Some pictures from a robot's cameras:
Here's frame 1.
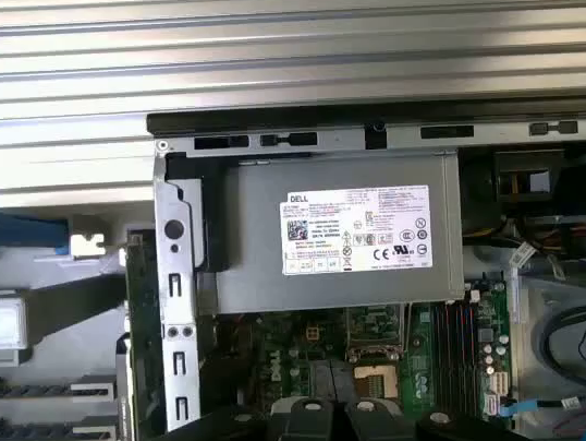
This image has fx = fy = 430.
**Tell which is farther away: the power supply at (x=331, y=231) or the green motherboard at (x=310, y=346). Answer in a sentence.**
The green motherboard sits farther back.

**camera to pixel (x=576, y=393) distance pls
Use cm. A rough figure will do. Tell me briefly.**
37 cm.

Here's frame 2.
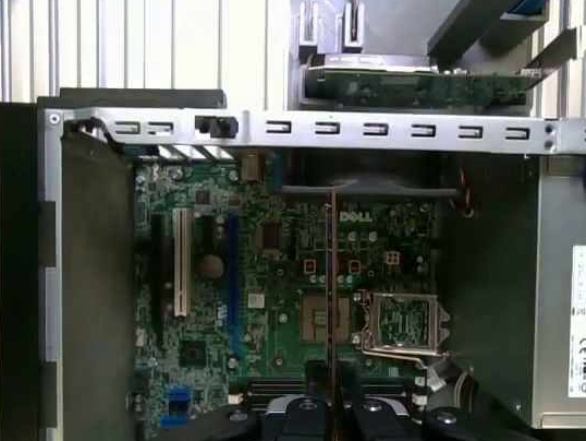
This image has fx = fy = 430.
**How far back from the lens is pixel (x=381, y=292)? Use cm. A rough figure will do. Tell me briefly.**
Roughly 35 cm.

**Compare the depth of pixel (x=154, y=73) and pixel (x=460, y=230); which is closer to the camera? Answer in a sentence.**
Pixel (x=460, y=230) is the nearer one.

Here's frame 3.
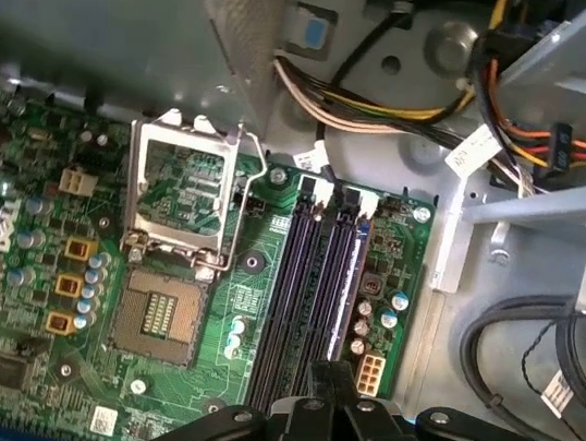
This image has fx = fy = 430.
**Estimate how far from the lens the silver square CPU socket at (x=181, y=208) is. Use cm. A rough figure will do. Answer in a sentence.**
It's about 21 cm away.

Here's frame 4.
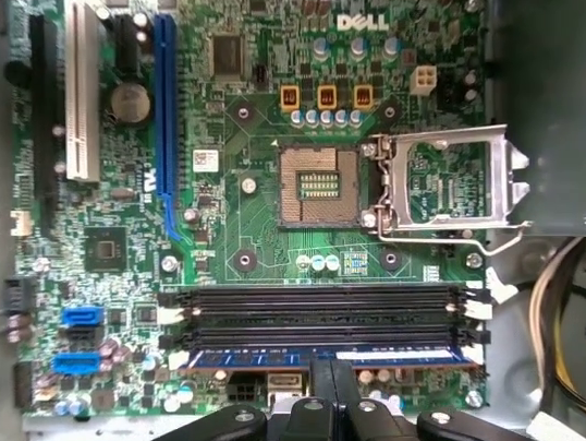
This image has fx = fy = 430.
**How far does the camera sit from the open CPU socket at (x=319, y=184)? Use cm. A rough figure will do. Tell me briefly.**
Close to 22 cm.

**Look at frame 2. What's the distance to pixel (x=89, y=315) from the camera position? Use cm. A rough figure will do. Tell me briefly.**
Approximately 28 cm.

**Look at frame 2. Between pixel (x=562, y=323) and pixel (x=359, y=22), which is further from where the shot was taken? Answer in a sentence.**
That's pixel (x=359, y=22).

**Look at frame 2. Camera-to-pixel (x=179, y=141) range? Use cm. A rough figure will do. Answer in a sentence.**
The camera is 20 cm from pixel (x=179, y=141).

